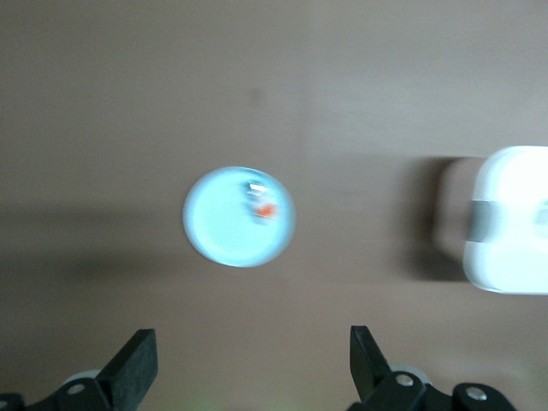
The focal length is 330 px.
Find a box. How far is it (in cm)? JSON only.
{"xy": [512, 217], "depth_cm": 51.3}
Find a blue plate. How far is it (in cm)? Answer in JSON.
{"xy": [238, 216], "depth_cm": 61.4}
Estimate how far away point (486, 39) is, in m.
0.613
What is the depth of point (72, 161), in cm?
56.5
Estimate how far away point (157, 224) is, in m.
0.602
